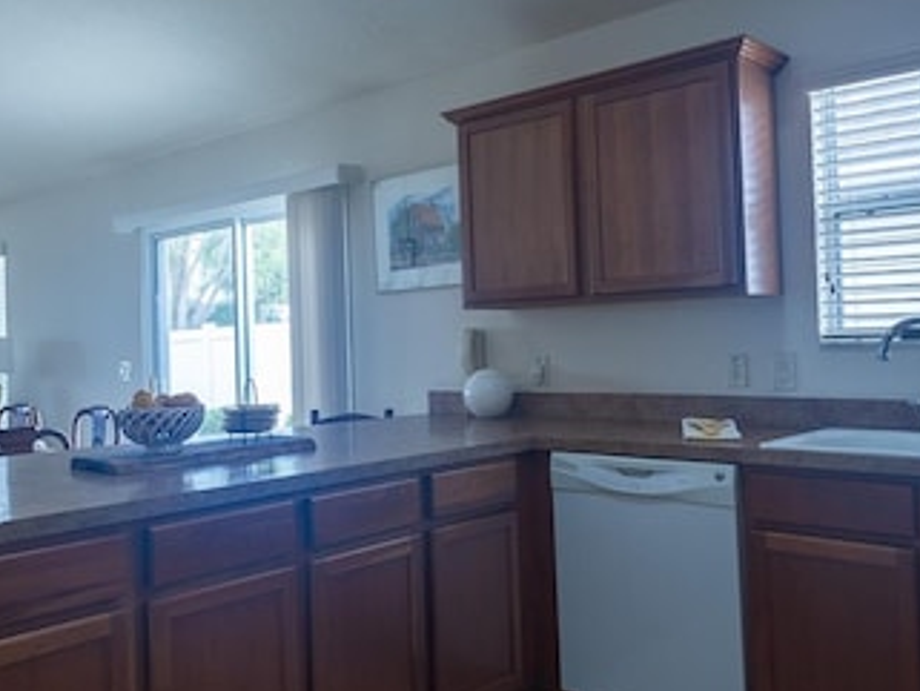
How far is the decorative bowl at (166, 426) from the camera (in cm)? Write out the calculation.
Edge pixels: (118, 423), (205, 418)
Real size ≈ 23.6 cm
Size in the image = √((205 − 118)² + (423 − 418)²) = 87 px
Focal length ≈ 850 px
Depth = focal length × real size ÷ size in the image = 850 × 23.6 ÷ 87 = 230.6 cm
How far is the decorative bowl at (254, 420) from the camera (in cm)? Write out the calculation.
Edge pixels: (221, 419), (279, 419)
Real size ≈ 17.8 cm
Size in the image = 279 − 221 = 58 px
Depth = focal length × real size ÷ size in the image = 850 × 17.8 ÷ 58 = 260.9 cm
